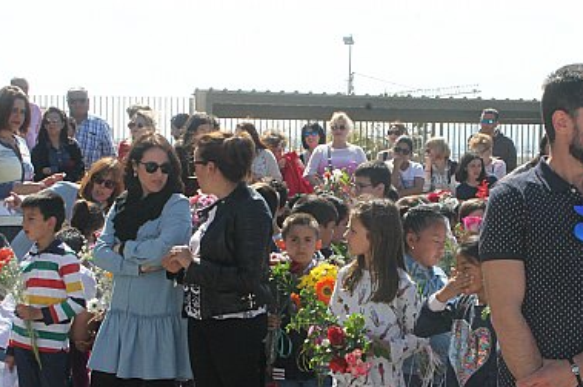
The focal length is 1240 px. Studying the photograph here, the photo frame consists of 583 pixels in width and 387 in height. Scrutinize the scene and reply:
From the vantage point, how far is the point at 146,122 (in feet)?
37.8

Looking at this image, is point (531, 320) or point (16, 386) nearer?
point (531, 320)

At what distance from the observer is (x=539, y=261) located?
3867 mm

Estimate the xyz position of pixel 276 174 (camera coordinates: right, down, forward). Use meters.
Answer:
(-0.14, -0.18, 11.52)

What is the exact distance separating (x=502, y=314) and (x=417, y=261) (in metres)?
3.01

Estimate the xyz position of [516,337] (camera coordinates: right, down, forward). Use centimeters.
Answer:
(70, 45, 383)

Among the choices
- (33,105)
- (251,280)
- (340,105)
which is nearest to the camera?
(251,280)

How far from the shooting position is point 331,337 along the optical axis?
6.15 metres

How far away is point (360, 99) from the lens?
3189 centimetres

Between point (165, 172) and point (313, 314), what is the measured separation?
1.29m

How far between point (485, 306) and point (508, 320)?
5.87 feet

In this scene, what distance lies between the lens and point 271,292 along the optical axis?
6930 millimetres

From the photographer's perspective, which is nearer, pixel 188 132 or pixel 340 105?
pixel 188 132

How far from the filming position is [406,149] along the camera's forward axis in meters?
13.6

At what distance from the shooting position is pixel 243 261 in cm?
649

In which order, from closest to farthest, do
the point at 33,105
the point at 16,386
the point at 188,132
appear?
the point at 16,386 → the point at 188,132 → the point at 33,105

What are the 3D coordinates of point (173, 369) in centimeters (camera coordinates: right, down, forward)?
(-68, 101, 710)

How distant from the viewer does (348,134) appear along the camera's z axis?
43.6 feet

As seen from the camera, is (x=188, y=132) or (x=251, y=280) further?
(x=188, y=132)

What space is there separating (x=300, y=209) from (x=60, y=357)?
1.74 metres

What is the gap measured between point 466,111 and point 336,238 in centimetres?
2481

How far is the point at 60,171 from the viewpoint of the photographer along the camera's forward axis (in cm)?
1208

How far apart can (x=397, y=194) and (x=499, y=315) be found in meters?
8.17
